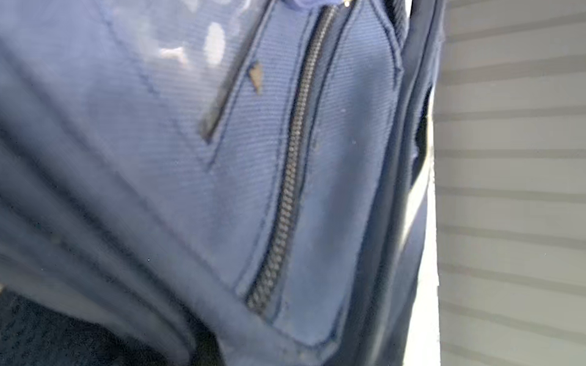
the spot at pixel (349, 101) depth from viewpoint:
16 cm.
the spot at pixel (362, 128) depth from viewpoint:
17 cm.
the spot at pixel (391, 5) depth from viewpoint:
19 cm.
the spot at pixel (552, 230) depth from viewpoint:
71 cm.
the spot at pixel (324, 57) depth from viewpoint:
14 cm.
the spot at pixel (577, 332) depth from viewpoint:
70 cm.
